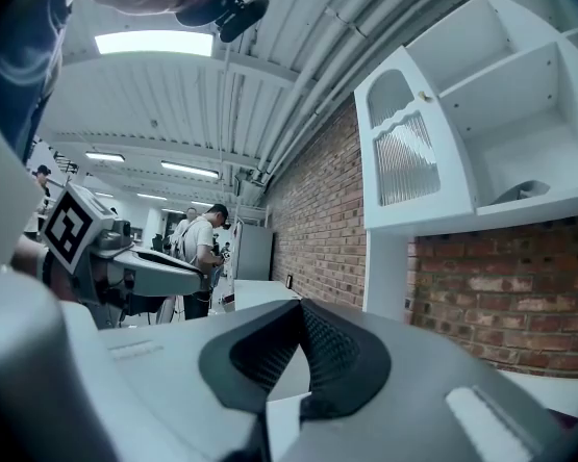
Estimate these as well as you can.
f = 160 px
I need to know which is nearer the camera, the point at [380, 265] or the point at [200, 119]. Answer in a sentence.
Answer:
Checking the point at [380, 265] against the point at [200, 119], the one with less depth is the point at [380, 265].
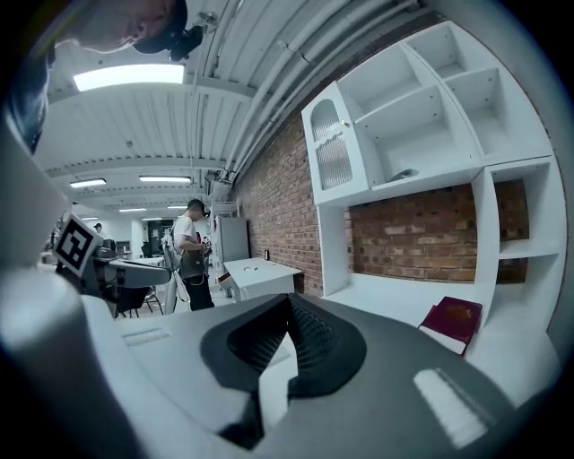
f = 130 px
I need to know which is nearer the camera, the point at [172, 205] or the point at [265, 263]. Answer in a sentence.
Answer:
Checking the point at [172, 205] against the point at [265, 263], the one with less depth is the point at [265, 263].
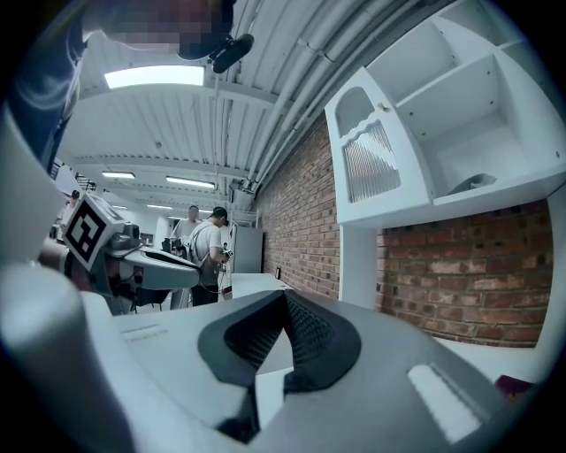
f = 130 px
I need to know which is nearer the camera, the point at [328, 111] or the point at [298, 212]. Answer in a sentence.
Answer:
Checking the point at [328, 111] against the point at [298, 212], the one with less depth is the point at [328, 111].
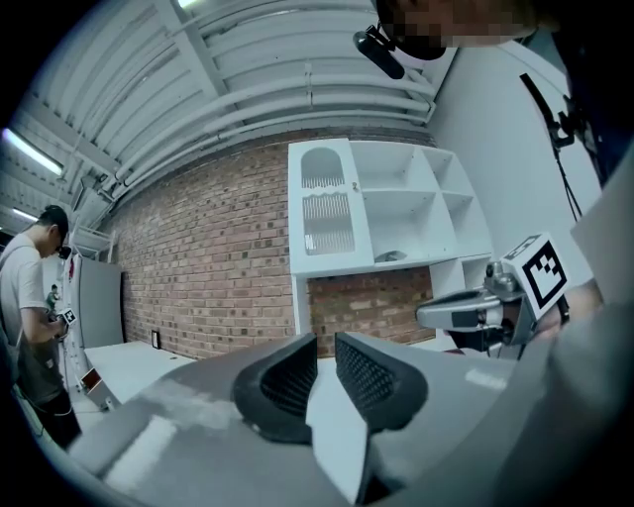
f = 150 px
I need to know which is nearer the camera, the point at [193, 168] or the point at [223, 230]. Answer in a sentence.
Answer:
Checking the point at [193, 168] against the point at [223, 230], the one with less depth is the point at [223, 230].
